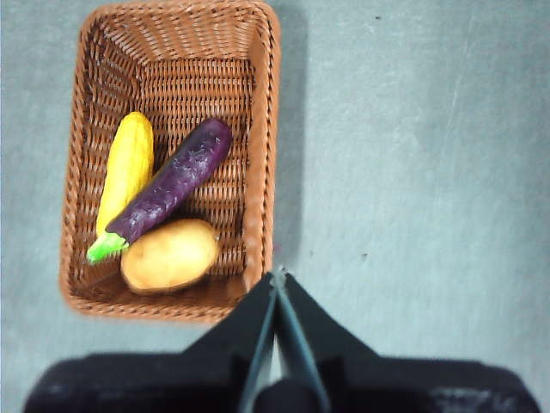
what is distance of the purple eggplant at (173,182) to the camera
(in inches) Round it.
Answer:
Roughly 14 inches.
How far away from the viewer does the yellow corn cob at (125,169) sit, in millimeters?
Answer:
Roughly 358 millimeters.
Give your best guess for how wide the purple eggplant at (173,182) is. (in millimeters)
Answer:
Roughly 31 millimeters.
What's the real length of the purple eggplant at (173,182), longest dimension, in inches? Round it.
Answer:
Roughly 6 inches.
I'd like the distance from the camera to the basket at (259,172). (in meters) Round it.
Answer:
Roughly 0.34 meters.
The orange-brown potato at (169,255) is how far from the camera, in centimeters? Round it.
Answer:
Roughly 33 centimeters.
